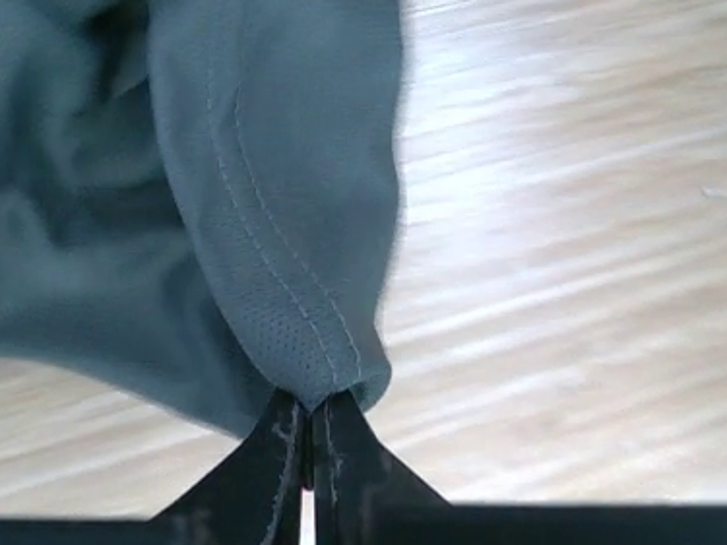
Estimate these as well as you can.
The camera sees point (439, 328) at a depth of 21.9 cm.
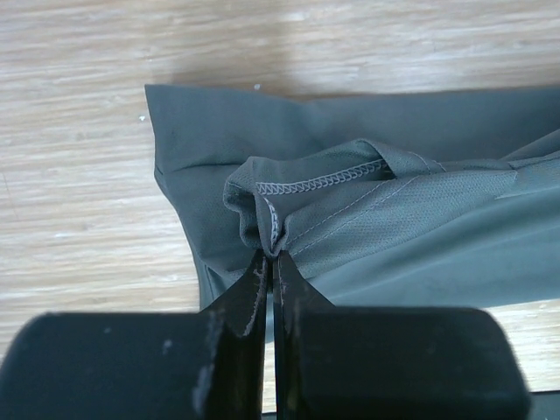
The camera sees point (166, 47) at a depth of 21.7 cm.
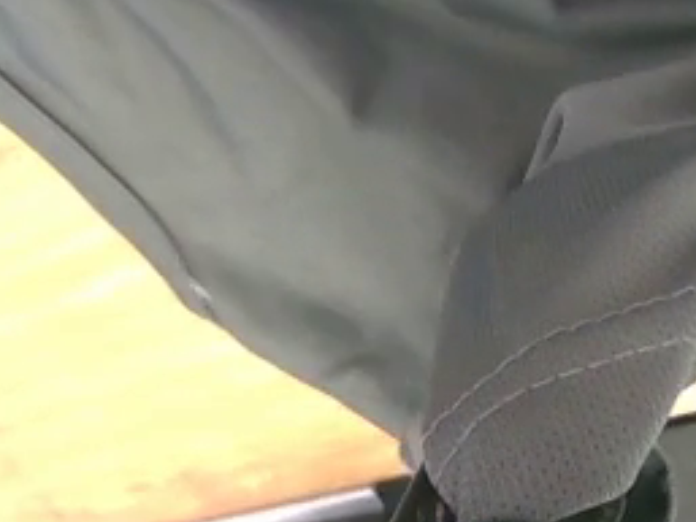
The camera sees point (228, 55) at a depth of 29.1 cm.
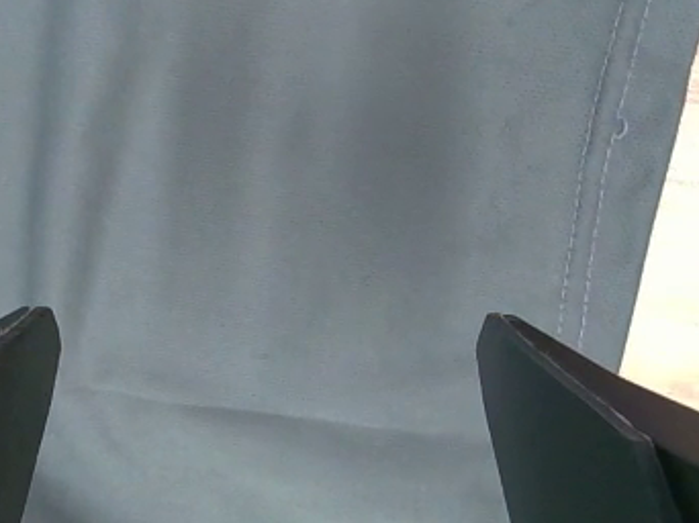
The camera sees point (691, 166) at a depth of 21.3 cm.
